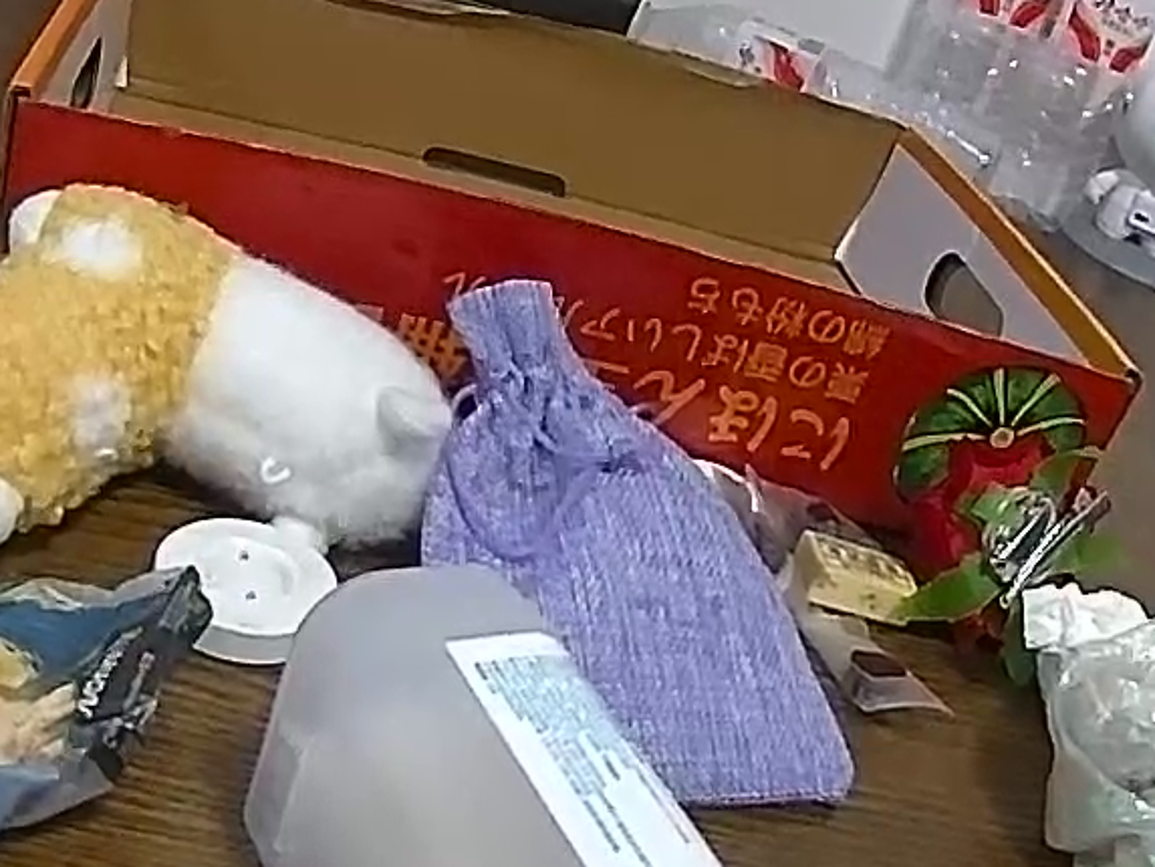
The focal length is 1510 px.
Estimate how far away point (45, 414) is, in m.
0.298
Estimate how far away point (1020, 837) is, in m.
0.333
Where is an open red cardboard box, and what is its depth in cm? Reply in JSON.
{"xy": [625, 327], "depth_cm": 39.4}
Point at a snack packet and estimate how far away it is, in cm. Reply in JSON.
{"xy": [21, 716], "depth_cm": 25.0}
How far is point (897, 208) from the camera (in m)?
0.578
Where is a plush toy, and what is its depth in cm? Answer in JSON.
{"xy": [132, 384], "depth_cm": 32.0}
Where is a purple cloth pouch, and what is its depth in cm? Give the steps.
Location: (625, 555)
Edge pixels: (460, 395), (813, 805)
Apparent size = √((813 - 460)² + (805 - 395)²) = 541 px
Actual size ≈ 12.3 cm
Depth = focal length × actual size / apparent size = 1510 × 12.3 / 541 = 34.3 cm
